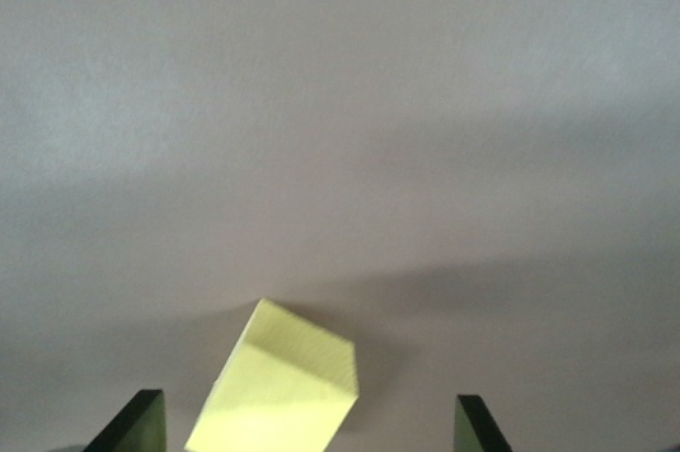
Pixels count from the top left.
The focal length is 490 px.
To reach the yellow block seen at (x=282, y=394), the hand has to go left.
